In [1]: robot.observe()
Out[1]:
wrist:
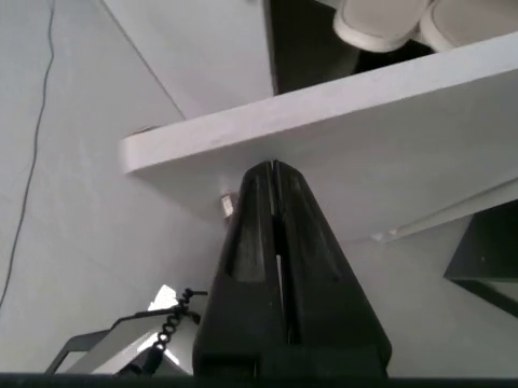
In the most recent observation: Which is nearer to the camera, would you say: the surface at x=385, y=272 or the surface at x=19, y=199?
The surface at x=385, y=272.

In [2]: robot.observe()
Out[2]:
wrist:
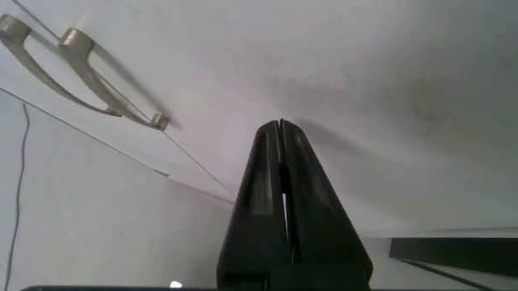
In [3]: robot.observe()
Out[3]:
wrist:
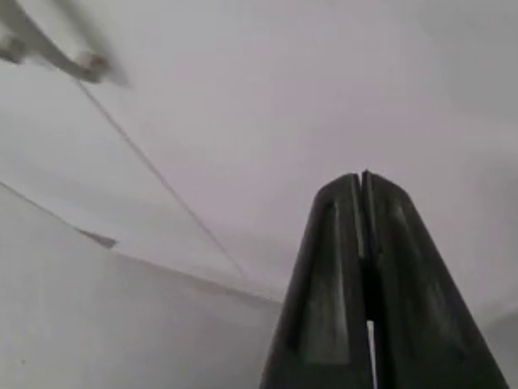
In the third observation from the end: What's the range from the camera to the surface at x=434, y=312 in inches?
Roughly 35.4 inches.

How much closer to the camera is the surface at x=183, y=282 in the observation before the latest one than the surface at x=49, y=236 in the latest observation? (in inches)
7.5 inches.

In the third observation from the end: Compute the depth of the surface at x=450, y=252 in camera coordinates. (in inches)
Roughly 36.3 inches.

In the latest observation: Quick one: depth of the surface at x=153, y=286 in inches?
Roughly 38.5 inches.

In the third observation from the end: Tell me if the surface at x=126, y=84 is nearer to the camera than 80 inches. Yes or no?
Yes.

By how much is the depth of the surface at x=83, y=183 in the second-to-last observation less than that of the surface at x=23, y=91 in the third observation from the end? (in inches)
7.7 inches.

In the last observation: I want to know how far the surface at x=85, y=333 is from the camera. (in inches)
Roughly 38.8 inches.

